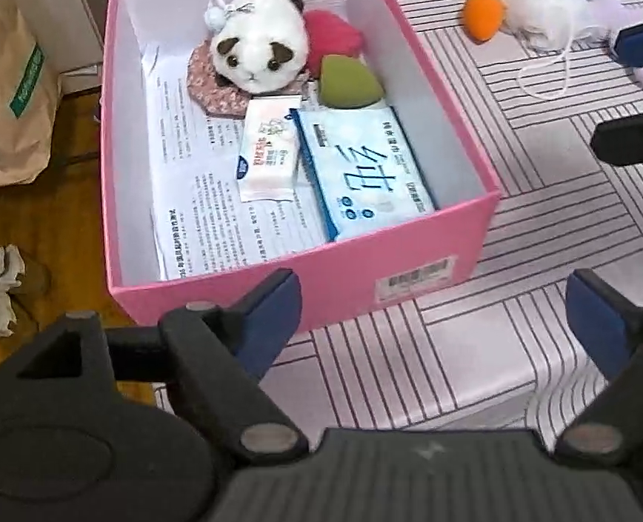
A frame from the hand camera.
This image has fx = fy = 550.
Out of pixel (10, 217) and pixel (190, 255), which one is the farther away? Reply in plain English. Pixel (10, 217) is farther.
Report the depth value at pixel (318, 340). Reply in plain English. It's 0.355 m away.
What depth would a depth sensor at the camera report for pixel (2, 153)? Reply in plain English. 0.975 m.
